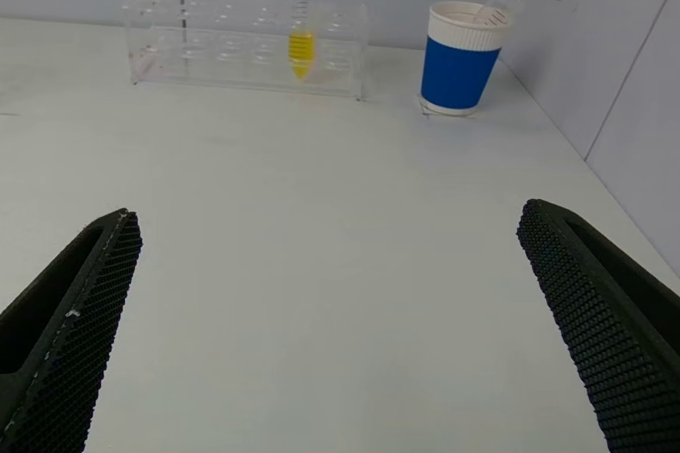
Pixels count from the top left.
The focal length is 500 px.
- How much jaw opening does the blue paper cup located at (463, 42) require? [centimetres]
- Probably around 6.3 centimetres.
